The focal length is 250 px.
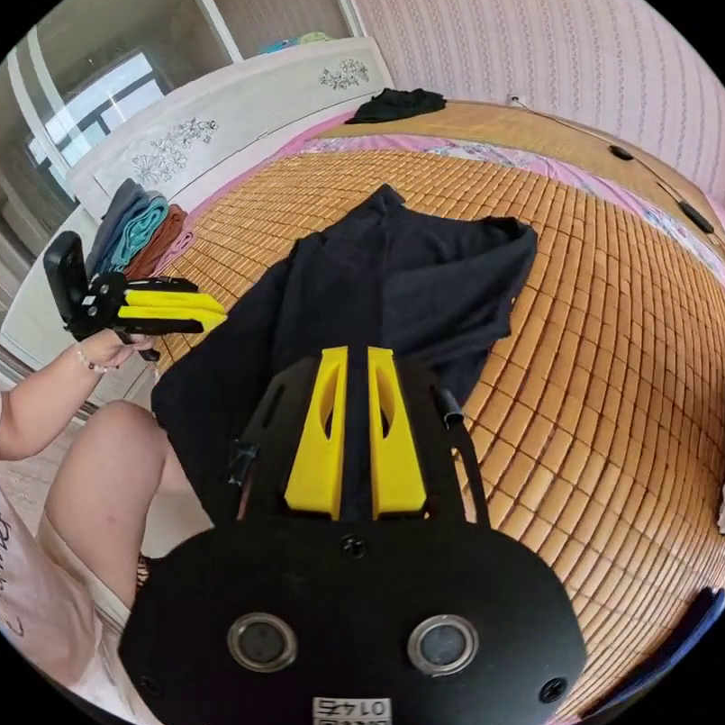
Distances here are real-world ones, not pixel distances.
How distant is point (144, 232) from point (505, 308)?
724 millimetres

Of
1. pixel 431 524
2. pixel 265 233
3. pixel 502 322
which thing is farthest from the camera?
pixel 265 233

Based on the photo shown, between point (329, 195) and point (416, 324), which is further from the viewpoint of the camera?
point (329, 195)

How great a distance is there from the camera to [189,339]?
13.20 inches

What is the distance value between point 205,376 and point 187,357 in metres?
0.060

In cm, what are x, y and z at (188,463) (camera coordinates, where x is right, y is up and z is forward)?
(-20.9, -12.5, 24.9)

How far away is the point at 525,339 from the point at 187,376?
0.408m

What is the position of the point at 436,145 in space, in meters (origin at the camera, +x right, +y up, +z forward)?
(0.196, 0.554, 0.485)

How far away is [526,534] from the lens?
0.482 ft

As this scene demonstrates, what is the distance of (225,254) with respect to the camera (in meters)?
0.430

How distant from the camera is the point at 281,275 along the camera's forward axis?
32.8 centimetres

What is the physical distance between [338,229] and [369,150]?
0.439 metres

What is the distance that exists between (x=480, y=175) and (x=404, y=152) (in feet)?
0.756

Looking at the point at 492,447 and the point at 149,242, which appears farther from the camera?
the point at 149,242

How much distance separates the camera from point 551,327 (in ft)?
0.708

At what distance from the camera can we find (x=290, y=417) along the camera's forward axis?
3.15 inches

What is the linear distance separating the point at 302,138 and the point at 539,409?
3.932ft

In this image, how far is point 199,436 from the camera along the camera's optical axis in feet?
0.837

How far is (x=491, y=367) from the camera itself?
0.217 meters

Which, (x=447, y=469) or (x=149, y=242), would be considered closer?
(x=447, y=469)

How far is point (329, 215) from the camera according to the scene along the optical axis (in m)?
0.400

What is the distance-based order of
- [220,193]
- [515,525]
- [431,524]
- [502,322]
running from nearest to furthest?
[431,524] → [515,525] → [502,322] → [220,193]

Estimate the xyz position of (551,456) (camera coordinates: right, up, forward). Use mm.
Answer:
(157, -80, 168)
